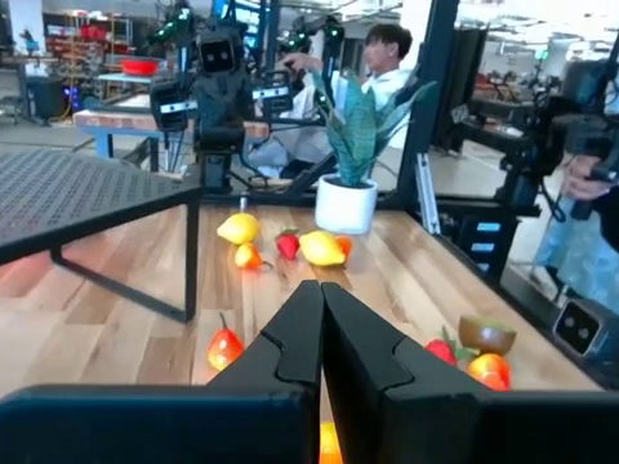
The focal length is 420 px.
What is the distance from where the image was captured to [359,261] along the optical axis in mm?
589

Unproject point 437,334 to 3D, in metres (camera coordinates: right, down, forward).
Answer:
(0.132, 0.106, 0.440)

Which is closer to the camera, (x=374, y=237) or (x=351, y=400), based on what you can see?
(x=351, y=400)

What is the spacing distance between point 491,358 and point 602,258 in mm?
2601

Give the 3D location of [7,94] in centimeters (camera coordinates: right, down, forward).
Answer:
(-338.2, -153.9, 442.3)

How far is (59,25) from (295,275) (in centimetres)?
465.2

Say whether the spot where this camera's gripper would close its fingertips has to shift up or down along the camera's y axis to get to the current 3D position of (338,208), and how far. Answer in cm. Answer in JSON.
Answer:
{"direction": "up", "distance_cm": 5.8}

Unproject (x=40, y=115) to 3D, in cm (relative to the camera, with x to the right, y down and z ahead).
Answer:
(-298.8, -129.9, 442.7)

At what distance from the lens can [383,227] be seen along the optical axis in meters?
0.73

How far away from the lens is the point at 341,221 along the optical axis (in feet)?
2.24

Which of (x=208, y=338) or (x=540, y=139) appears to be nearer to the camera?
(x=208, y=338)

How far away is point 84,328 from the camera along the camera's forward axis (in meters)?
0.38

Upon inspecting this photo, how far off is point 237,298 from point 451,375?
41.3cm

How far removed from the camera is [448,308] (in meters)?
0.49

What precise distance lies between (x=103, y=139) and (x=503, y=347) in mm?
1808

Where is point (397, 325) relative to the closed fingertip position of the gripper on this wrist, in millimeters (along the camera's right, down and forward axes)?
(90, 79, 337)

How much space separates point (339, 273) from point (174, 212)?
0.32 m

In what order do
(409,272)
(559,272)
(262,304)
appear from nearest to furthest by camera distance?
1. (262,304)
2. (409,272)
3. (559,272)

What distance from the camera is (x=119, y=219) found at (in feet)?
0.97

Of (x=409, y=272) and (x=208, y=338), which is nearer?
(x=208, y=338)

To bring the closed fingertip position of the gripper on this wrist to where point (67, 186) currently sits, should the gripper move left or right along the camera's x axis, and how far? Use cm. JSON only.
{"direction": "left", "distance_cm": 20.3}

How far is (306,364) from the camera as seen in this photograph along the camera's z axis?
65mm

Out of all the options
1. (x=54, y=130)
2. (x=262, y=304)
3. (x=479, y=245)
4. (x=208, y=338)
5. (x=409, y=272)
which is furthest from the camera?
(x=54, y=130)

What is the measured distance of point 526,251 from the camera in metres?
3.21

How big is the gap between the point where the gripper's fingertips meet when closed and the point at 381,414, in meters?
0.05

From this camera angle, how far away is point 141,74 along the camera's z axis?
2.06 m

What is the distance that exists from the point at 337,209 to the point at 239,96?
24.0cm
